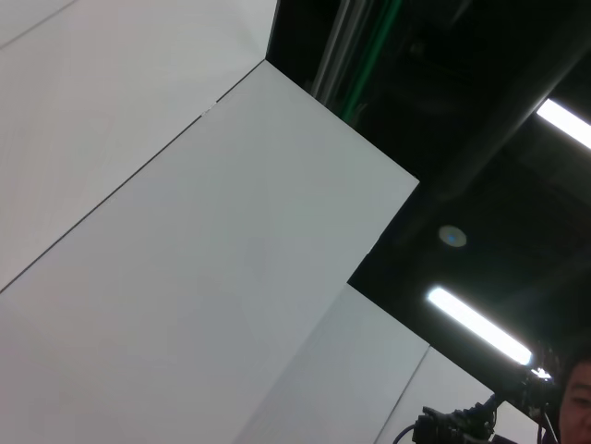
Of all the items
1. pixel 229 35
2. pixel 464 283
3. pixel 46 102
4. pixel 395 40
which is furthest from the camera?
pixel 464 283

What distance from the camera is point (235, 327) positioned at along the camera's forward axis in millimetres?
867

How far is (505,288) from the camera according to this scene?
3967 millimetres

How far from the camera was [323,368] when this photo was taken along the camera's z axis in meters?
1.50

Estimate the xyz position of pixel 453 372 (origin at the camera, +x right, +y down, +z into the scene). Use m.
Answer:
(0.459, 0.412, 1.584)

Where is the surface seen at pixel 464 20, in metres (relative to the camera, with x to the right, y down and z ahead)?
(0.793, -0.928, 2.581)

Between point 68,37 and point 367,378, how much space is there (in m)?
1.19

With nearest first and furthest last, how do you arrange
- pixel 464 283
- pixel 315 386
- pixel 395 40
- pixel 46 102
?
1. pixel 46 102
2. pixel 315 386
3. pixel 395 40
4. pixel 464 283

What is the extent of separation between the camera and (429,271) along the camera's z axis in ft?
14.09

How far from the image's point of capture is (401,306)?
4.30m

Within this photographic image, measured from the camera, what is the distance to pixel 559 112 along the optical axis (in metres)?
2.49

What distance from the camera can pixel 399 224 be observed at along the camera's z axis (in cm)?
375.7

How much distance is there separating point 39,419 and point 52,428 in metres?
0.02

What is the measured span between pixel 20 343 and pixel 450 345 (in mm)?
3862

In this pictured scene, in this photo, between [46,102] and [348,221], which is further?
[348,221]

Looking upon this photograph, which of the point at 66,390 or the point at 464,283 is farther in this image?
the point at 464,283

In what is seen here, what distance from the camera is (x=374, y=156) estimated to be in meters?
1.09

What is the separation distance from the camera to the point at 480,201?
138.31 inches

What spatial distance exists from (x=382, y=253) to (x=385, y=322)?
8.431 feet

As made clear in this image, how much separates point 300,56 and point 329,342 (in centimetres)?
181.3

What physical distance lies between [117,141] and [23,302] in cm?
26.1

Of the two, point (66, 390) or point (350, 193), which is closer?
point (66, 390)

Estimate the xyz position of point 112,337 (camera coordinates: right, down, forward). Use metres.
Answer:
(-0.253, 0.160, 0.809)
